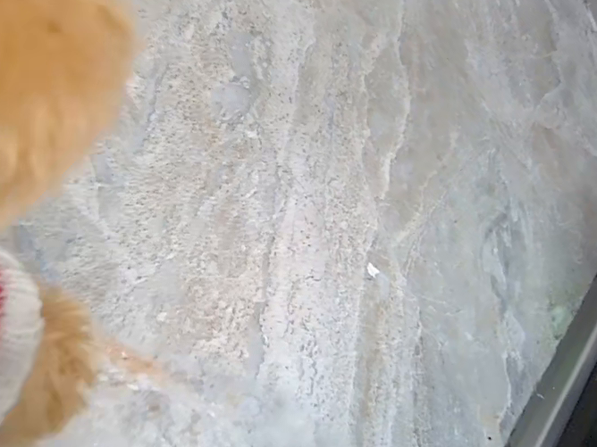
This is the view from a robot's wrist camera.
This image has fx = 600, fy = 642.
Query: Find the depth of the spot at (135, 284). Answer in millimeters.
Result: 195 mm
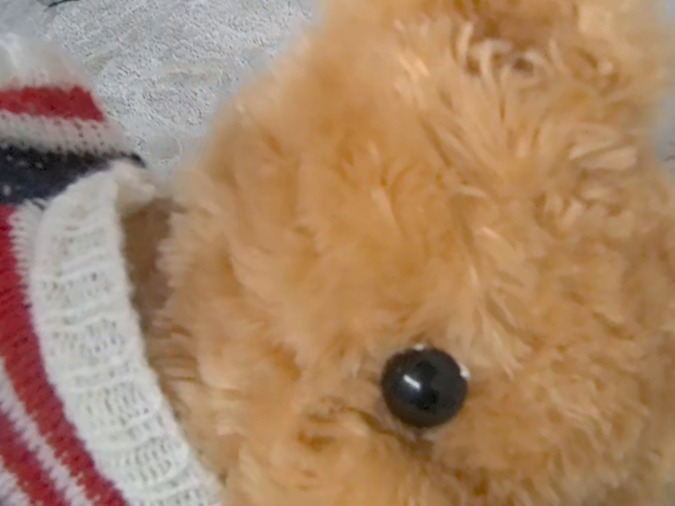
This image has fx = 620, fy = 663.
Query: Find the depth of the spot at (457, 145). Answer in millimeters.
Result: 93 mm
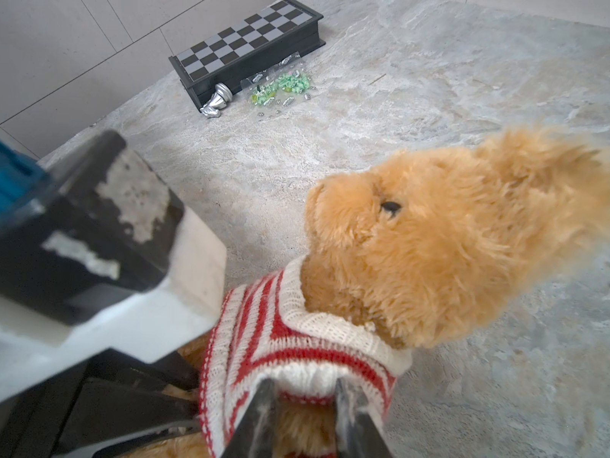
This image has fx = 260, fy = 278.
Query: Find the depth of the spot at (506, 326). Answer in millimeters.
Result: 204 mm
